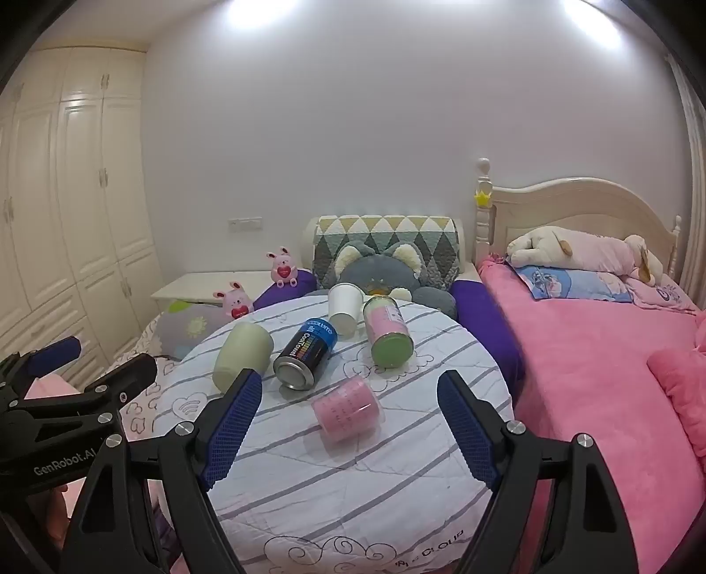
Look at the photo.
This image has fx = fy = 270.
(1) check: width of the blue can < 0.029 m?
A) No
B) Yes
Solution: A
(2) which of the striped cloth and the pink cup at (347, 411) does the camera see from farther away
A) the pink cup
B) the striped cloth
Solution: A
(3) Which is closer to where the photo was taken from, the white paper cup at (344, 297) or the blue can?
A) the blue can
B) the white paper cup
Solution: A
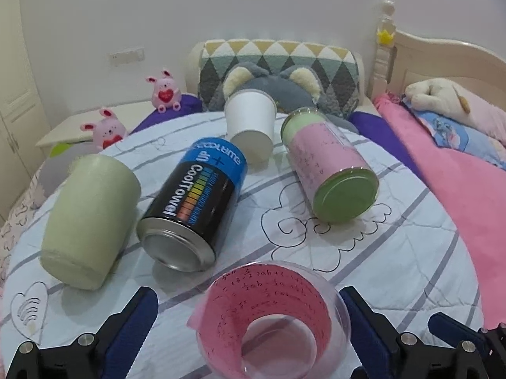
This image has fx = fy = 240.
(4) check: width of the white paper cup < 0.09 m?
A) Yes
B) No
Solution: A
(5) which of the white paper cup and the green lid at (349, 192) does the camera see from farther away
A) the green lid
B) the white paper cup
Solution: B
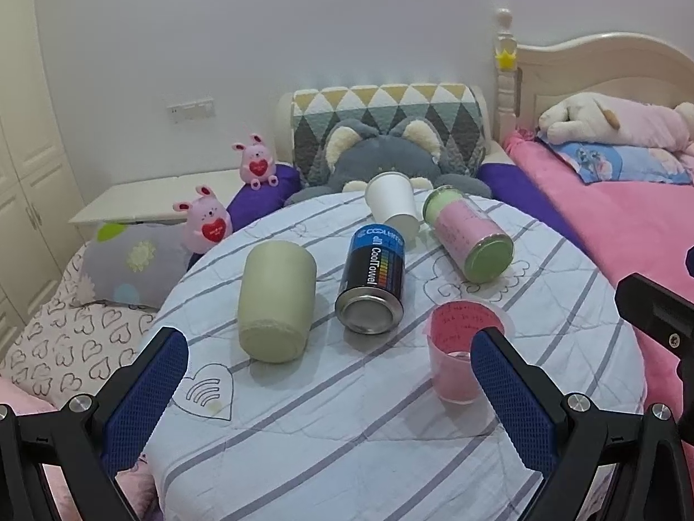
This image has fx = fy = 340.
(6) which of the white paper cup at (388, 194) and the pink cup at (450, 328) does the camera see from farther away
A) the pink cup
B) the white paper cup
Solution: B
